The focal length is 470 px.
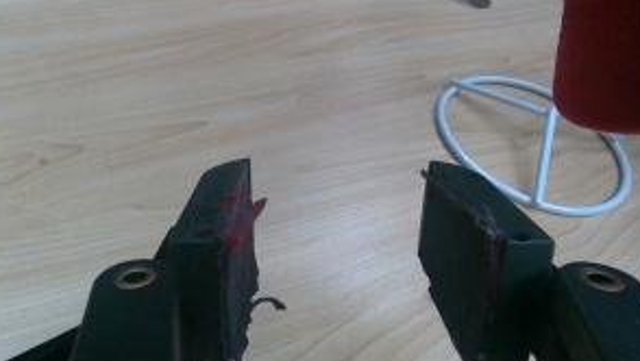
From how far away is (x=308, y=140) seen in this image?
29.1cm

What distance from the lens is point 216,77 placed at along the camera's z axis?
1.037 feet

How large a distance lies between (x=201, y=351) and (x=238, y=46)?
299 mm

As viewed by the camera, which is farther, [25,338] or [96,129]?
[96,129]

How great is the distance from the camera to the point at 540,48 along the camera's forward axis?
43.8cm

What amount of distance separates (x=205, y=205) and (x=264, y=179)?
17.7 centimetres

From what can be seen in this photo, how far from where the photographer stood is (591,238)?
0.28 m

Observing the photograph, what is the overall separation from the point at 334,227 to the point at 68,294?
0.424 ft

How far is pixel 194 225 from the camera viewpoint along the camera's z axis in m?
0.08

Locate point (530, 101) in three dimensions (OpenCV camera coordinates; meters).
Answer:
(0.163, -0.062, 0.376)

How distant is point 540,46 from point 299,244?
1.095ft

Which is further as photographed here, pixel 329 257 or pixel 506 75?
pixel 506 75

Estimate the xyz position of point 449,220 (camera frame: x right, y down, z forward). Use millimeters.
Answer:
(25, 8, 93)

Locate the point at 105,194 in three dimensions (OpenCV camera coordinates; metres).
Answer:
(-0.109, 0.007, 0.233)

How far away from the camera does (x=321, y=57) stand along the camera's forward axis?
0.36 meters

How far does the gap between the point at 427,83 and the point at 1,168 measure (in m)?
0.28

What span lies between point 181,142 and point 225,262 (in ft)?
0.68

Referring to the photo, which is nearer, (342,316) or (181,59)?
(342,316)

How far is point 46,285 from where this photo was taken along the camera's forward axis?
196mm

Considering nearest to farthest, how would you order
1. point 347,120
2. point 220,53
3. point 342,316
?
point 342,316 < point 347,120 < point 220,53

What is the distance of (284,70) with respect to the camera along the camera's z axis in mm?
337

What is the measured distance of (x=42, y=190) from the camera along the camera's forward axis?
228mm

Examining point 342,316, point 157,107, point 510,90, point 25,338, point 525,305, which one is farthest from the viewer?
point 510,90
